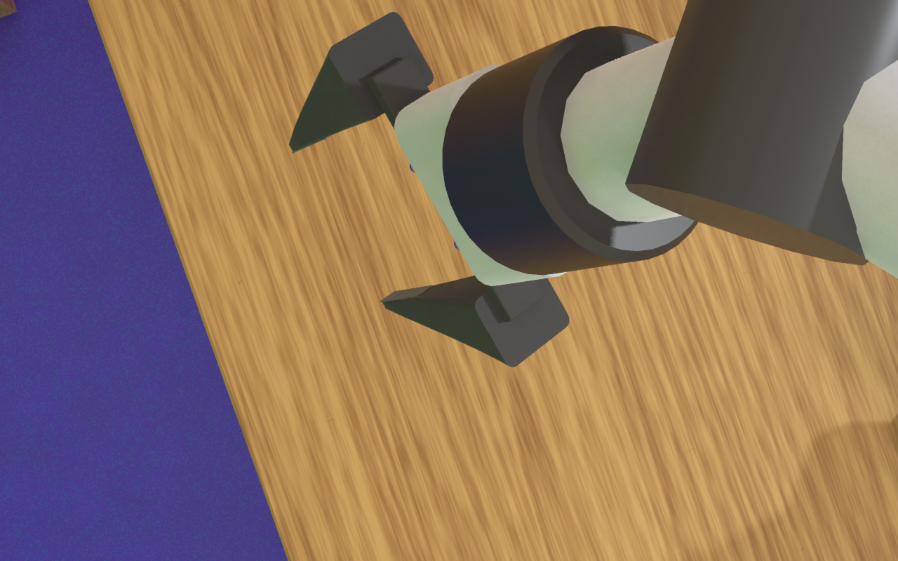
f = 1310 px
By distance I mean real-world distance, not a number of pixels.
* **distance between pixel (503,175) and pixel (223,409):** 41.8 inches
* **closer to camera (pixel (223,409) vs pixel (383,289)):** pixel (383,289)
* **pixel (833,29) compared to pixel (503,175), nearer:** pixel (833,29)
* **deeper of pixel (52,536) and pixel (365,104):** pixel (52,536)
